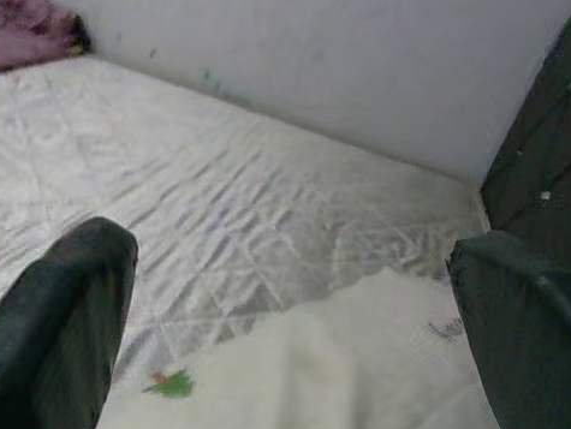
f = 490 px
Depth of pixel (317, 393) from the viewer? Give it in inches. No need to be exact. Maybe 15 inches.
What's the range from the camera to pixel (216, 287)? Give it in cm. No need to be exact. Somewhere near 71 centimetres.
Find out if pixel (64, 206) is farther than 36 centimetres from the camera Yes
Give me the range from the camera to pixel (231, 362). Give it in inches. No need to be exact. That's 17 inches.
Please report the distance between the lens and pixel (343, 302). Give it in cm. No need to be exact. 54 centimetres.
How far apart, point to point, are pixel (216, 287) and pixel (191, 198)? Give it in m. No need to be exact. Around 0.25 metres.
